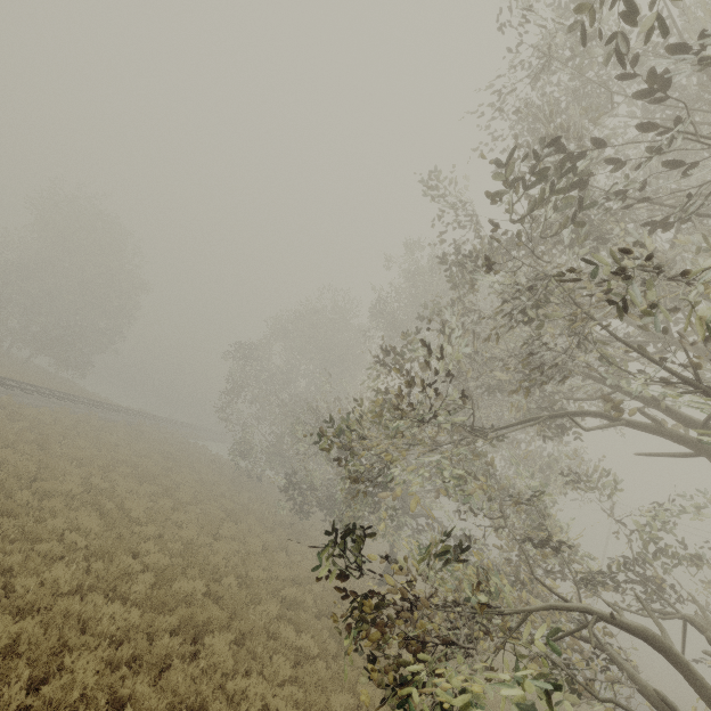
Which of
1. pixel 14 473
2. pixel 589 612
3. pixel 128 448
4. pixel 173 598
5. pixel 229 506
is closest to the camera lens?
pixel 589 612

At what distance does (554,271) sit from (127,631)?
13869 mm

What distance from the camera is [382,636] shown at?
4.80 m

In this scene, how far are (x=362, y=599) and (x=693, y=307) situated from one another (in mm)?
5113

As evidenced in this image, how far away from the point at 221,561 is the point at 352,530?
26.8 ft

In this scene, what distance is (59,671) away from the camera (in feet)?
18.7

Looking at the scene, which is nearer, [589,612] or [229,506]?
[589,612]

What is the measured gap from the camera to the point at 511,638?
197 inches

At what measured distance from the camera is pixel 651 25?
112 inches

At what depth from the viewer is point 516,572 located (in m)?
9.38

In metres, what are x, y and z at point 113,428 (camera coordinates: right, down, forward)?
(-15.47, 4.70, 23.52)

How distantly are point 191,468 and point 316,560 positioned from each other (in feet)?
36.1

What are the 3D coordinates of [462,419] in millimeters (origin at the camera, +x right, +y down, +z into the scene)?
(2050, 1229, 6965)

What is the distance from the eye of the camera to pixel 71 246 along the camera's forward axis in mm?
34147

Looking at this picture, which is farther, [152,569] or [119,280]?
[119,280]

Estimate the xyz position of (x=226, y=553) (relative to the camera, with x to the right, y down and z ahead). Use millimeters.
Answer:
(-4372, 6713, 12471)

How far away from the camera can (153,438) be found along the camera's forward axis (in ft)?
89.8

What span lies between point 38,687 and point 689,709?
33.8 metres

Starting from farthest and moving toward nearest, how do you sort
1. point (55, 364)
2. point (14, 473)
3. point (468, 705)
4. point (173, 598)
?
point (55, 364) → point (14, 473) → point (173, 598) → point (468, 705)

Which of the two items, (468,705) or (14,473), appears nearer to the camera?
(468,705)

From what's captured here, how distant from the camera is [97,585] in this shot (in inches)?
307

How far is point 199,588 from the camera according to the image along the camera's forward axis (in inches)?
354

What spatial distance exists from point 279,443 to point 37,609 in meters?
20.4
